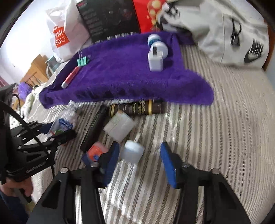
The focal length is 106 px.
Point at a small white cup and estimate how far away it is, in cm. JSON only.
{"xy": [132, 150], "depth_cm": 11.0}
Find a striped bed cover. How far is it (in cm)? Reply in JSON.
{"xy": [215, 120], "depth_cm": 12.3}
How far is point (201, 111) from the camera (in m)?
0.13
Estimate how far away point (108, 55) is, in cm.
26.0
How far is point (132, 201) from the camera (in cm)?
9.7
